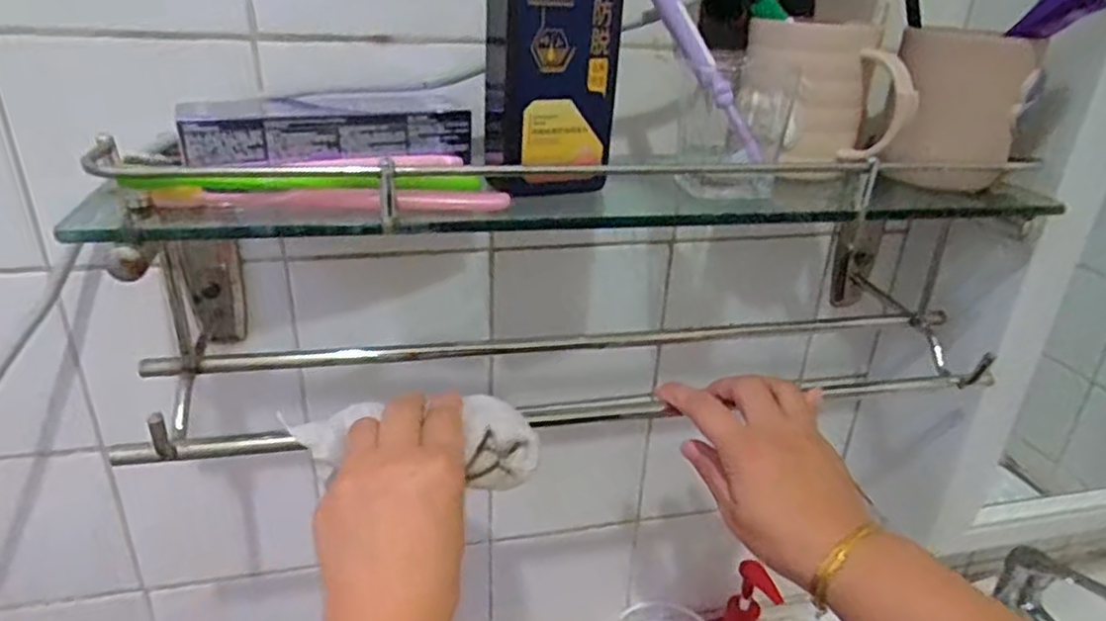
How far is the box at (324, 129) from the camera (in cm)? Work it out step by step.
Opposite edges: (177, 131), (471, 128)
Actual size: about 18.3 cm
Size in pixels = sqrt((471 - 177)^2 + (131 - 128)^2) = 294 px
Focal length: about 700 px
Depth = focal length * actual size / size in pixels = 700 * 18.3 / 294 = 43.6 cm
